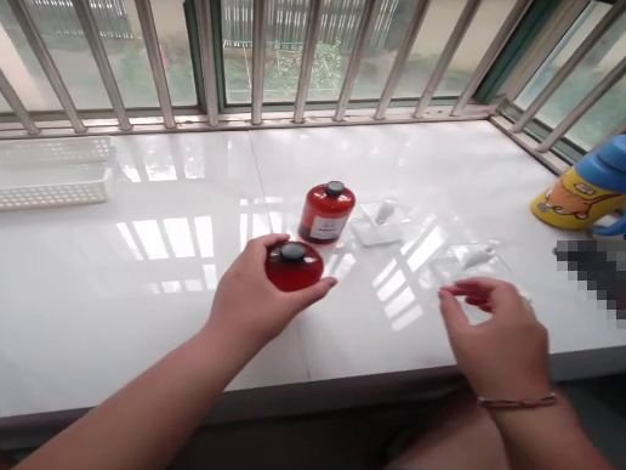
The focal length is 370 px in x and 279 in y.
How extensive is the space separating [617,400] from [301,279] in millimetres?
1168

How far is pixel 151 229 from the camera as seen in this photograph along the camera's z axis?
124.8cm

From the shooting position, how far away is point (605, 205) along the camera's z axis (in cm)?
66.2

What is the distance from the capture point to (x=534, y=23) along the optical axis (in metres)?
0.804

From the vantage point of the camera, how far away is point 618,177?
60.3cm

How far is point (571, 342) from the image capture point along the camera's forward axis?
2.247 feet

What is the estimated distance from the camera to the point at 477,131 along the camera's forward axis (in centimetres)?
92.6

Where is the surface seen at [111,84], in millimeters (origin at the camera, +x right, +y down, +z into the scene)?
(-394, -386, 646)

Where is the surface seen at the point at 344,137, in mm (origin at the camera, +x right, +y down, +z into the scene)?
(74, -316, 912)

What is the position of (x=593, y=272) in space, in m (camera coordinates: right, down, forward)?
(0.449, 0.073, 0.698)

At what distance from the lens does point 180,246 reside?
4.514 feet

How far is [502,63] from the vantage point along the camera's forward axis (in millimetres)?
889

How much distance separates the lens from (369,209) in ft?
1.977
